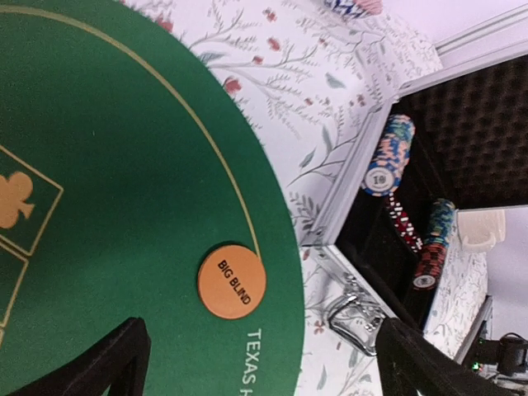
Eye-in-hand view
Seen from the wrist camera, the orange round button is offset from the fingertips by 2.0 centimetres to the left.
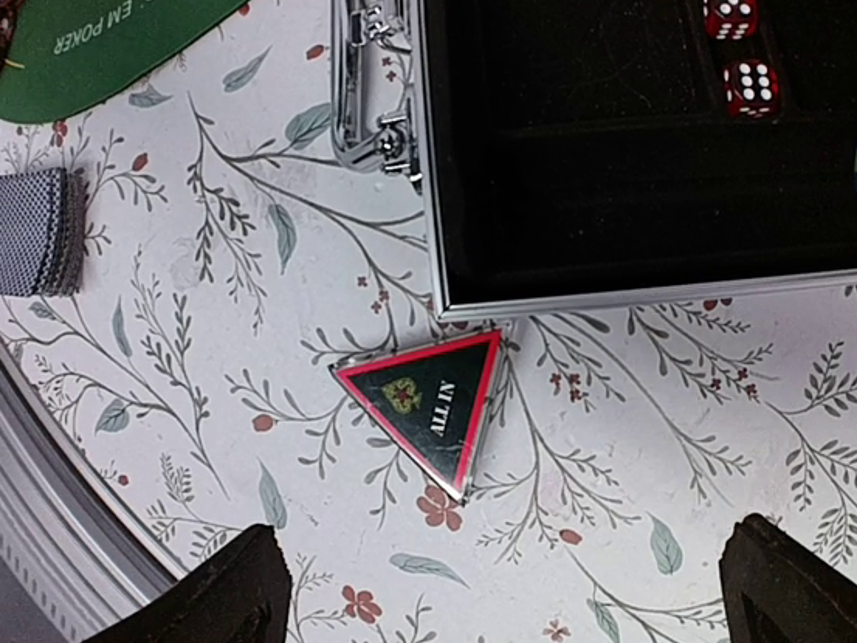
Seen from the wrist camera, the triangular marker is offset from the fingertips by 2.5 centimetres to the left.
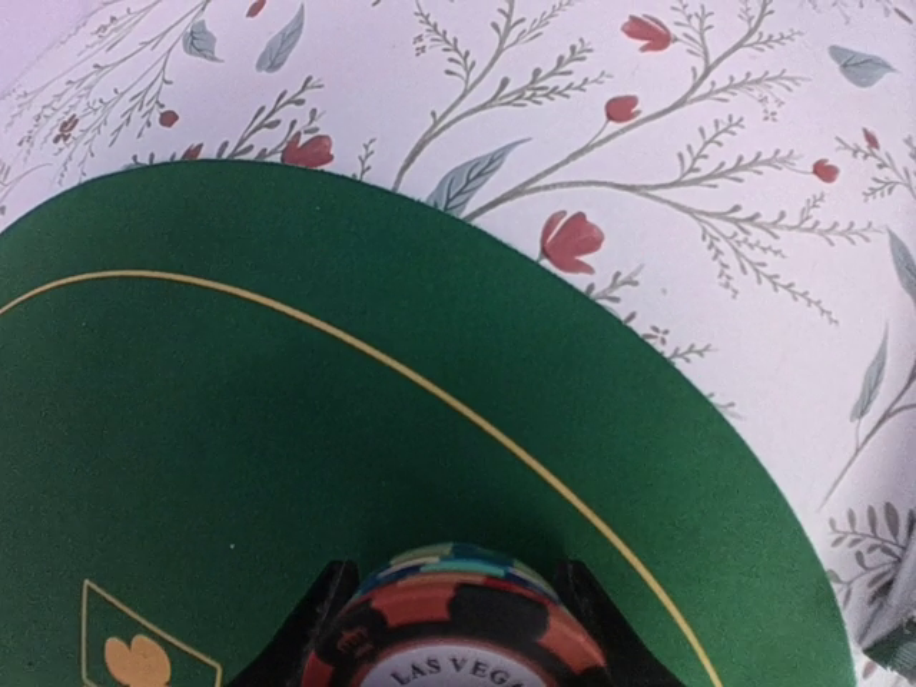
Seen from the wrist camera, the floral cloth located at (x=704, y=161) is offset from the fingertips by 6.4 centimetres to the right.
